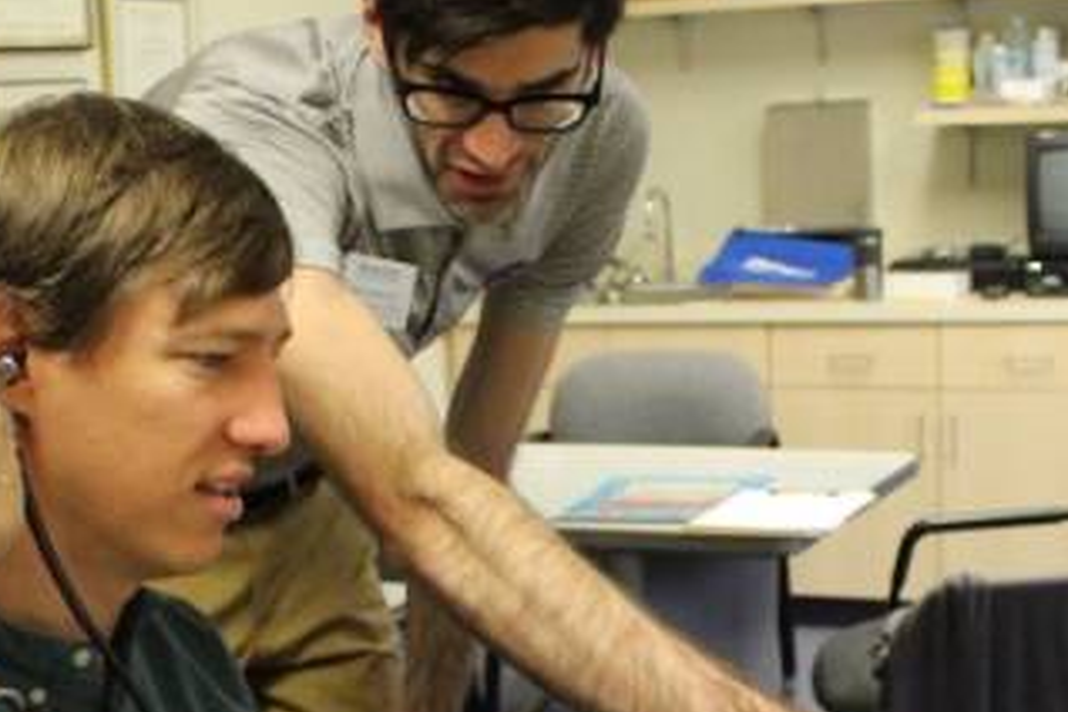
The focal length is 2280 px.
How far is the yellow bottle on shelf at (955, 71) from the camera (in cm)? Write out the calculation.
Endpoints: (953, 27), (952, 105)
True size: about 20.2 cm
Apparent size = sqrt((953 - 952)^2 + (105 - 27)^2) = 78 px
Depth = focal length * true size / apparent size = 2280 * 20.2 / 78 = 590.5 cm
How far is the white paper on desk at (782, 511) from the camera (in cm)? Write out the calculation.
Endpoints: (689, 526), (874, 497)
True size: about 29.2 cm
Apparent size = sqrt((874 - 689)^2 + (526 - 497)^2) = 187 px
Depth = focal length * true size / apparent size = 2280 * 29.2 / 187 = 356.0 cm
